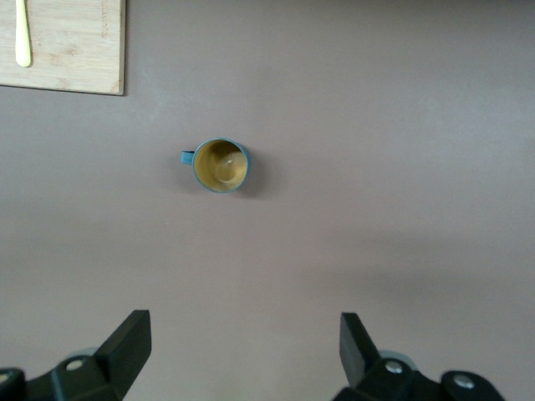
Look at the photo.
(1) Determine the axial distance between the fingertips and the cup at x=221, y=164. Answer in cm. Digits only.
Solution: 42.2
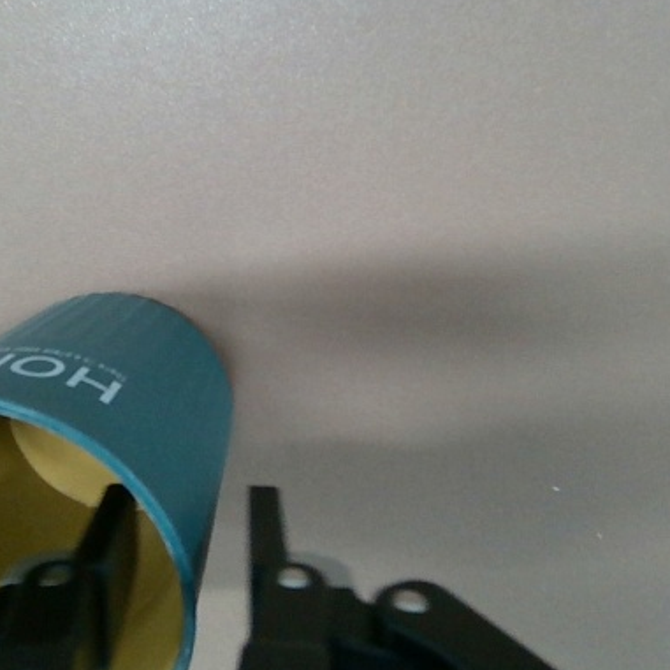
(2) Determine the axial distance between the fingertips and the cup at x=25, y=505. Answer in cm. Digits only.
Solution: 4.1
